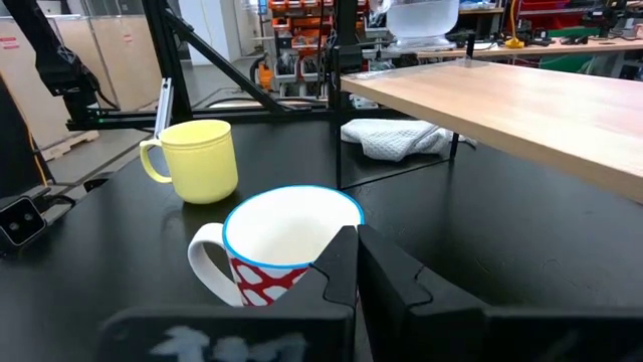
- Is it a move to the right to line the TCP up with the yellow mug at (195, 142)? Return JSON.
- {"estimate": false}
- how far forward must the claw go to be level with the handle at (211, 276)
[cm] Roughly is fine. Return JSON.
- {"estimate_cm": 10}
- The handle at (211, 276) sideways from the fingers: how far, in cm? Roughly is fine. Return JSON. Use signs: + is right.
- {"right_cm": -9}
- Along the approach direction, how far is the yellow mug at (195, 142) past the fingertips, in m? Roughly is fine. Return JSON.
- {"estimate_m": 0.27}
